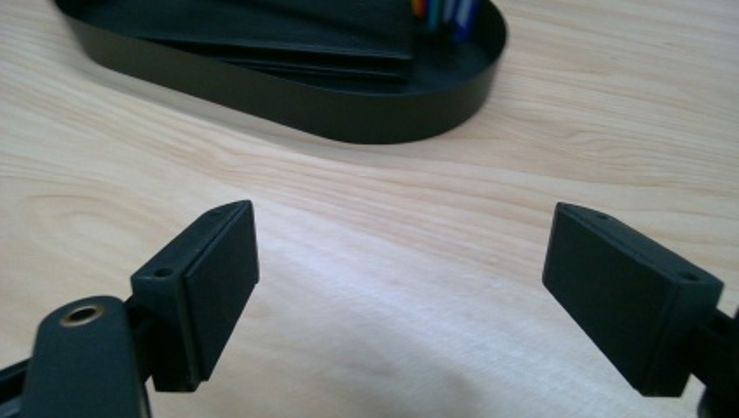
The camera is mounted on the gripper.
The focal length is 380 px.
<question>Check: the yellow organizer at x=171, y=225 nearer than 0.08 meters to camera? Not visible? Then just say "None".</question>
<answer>None</answer>
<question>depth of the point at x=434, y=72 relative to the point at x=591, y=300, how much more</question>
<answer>My estimate is 0.15 meters.</answer>
